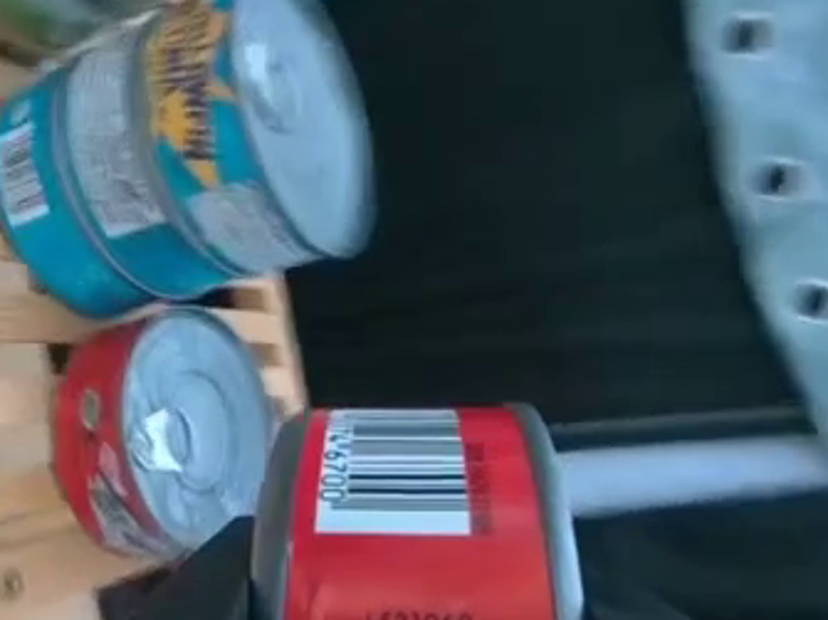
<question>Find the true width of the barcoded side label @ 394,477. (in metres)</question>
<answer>0.016 metres.</answer>
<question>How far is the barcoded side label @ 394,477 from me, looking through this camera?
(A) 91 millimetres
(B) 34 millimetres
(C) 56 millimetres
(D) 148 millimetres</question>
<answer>(A)</answer>
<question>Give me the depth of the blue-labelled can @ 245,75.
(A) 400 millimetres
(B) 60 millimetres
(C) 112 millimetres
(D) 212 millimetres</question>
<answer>(D)</answer>
